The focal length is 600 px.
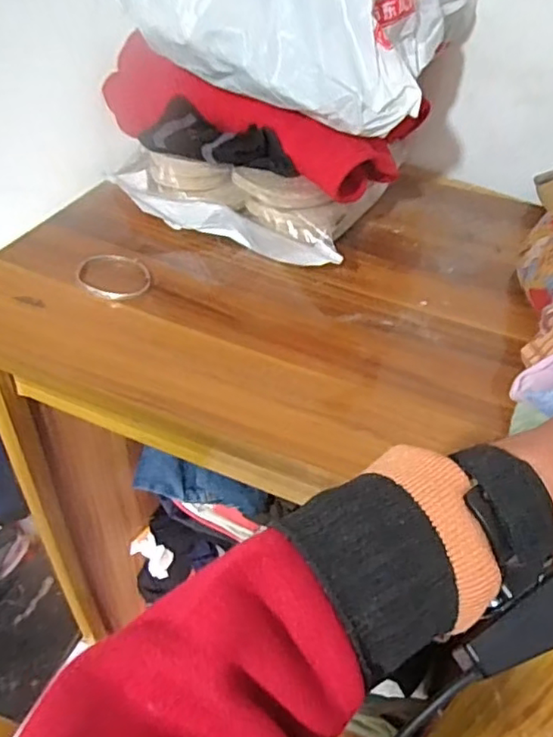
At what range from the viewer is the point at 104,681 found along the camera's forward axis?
0.616 feet

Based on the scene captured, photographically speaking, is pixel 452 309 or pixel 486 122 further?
pixel 486 122

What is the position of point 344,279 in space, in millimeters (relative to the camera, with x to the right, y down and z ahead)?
(74, -93, 642)

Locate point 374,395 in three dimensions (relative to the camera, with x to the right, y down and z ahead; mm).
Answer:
(85, 24, 514)

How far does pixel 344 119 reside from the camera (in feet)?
1.839

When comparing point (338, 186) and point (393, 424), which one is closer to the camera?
point (393, 424)

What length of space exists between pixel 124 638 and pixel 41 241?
54.3cm

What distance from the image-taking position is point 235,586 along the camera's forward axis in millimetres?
206

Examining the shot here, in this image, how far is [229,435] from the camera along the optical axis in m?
0.484

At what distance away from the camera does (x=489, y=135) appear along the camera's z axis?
30.60 inches

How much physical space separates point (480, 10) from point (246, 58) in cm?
33.2

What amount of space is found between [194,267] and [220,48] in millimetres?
201

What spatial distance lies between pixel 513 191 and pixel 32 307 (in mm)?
606

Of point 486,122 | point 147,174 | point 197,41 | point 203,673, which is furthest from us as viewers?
point 486,122

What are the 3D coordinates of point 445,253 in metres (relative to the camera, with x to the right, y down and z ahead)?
(0.196, -0.133, 0.691)

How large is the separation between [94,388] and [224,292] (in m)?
0.166

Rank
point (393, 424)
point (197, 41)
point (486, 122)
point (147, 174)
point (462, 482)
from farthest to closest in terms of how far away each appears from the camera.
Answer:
point (486, 122) → point (147, 174) → point (197, 41) → point (393, 424) → point (462, 482)

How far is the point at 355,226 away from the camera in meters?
0.734

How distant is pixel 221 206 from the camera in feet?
2.104

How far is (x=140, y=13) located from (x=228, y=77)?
90 millimetres

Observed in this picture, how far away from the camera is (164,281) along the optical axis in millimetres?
616

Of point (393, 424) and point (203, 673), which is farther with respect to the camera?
point (393, 424)

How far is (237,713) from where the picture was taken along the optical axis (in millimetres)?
181
